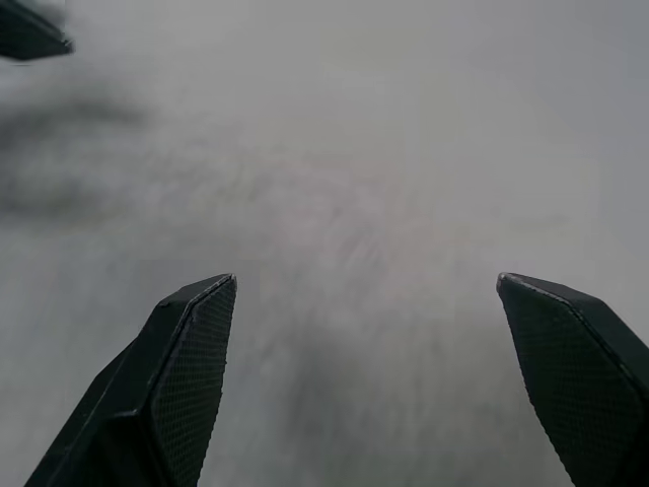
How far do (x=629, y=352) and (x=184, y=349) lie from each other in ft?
0.235

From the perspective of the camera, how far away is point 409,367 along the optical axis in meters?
0.143

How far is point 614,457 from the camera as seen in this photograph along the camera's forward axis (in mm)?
61

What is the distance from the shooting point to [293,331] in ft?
0.492

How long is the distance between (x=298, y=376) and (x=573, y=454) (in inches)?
3.46

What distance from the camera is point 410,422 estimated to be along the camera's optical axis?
5.22 inches

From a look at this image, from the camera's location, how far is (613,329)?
6.7cm

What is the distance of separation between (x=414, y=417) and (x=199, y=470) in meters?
0.081

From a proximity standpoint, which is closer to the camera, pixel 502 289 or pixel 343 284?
pixel 502 289

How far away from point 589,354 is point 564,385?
0.033ft

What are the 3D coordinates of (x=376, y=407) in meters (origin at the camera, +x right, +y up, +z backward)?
(0.019, -0.056, -0.136)

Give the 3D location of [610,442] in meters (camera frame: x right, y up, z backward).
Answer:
(0.045, -0.031, -0.062)

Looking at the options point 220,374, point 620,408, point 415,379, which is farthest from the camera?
point 415,379

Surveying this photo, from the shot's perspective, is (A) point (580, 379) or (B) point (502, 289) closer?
(A) point (580, 379)

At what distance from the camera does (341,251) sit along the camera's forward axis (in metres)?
0.173

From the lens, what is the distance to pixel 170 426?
0.062 m

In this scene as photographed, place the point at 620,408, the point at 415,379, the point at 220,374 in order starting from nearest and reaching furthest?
1. the point at 620,408
2. the point at 220,374
3. the point at 415,379

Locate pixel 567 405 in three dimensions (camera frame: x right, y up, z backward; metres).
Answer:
(0.045, -0.029, -0.072)

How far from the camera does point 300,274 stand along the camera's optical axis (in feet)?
0.542

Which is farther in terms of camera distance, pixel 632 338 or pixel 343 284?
pixel 343 284

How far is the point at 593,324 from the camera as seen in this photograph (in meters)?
0.068

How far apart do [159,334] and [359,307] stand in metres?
0.099

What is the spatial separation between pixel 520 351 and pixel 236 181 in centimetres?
15.0
